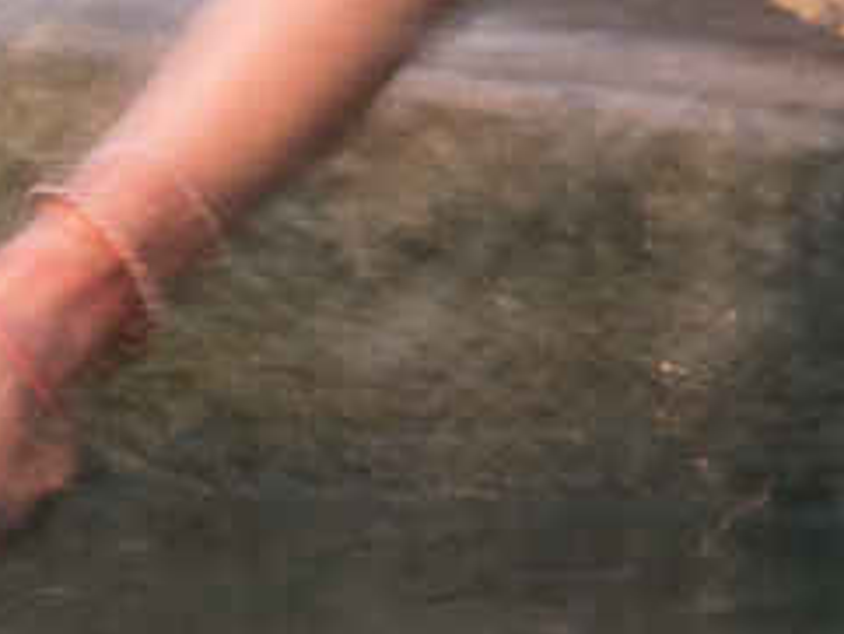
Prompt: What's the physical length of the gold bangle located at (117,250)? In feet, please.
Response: Approx. 0.2 feet

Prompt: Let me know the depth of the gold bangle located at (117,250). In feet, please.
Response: Approx. 5.0 feet

